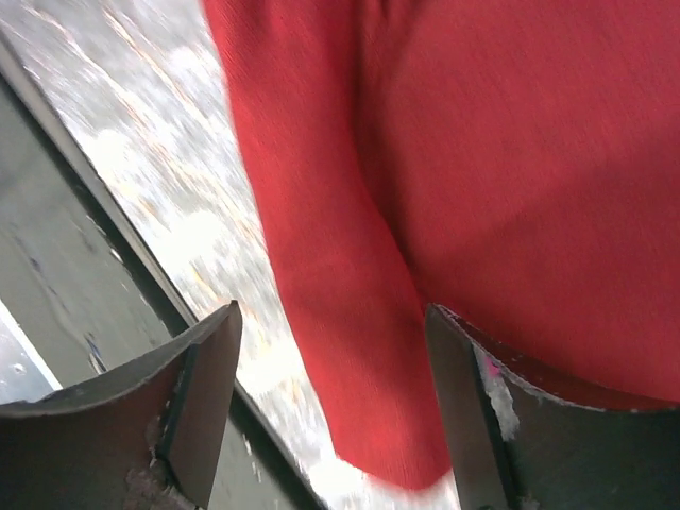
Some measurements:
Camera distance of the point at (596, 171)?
0.142 metres
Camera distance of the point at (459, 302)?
0.172 metres
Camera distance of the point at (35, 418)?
0.049 metres
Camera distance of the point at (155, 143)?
0.206 metres
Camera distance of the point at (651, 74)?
0.129 metres
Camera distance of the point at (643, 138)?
0.134 metres
